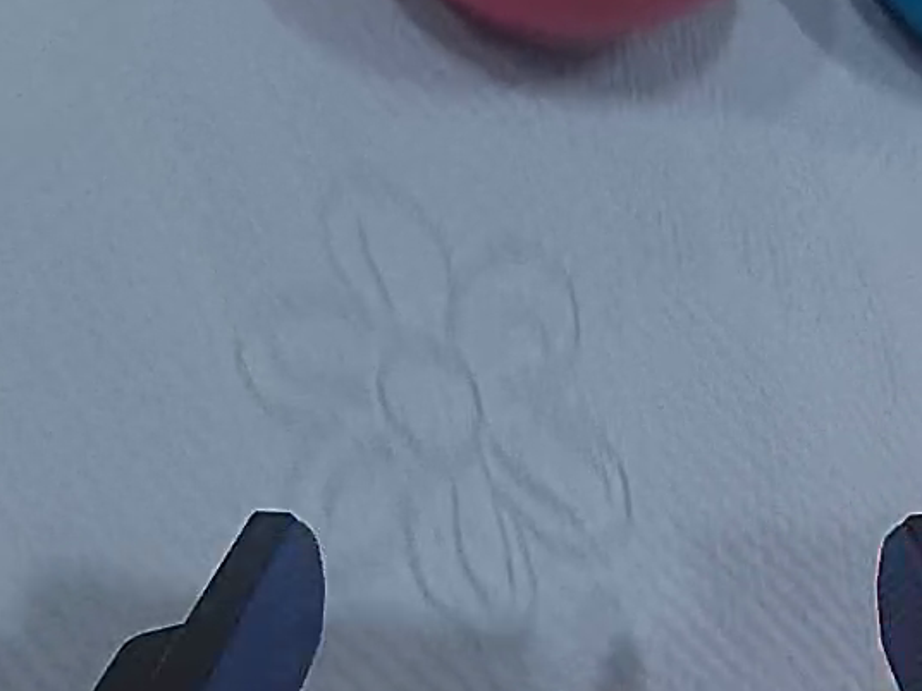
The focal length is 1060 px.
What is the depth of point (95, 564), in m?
0.193
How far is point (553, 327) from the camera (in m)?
0.256
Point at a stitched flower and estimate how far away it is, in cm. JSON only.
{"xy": [425, 387], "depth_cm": 23.7}
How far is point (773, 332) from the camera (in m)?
0.283
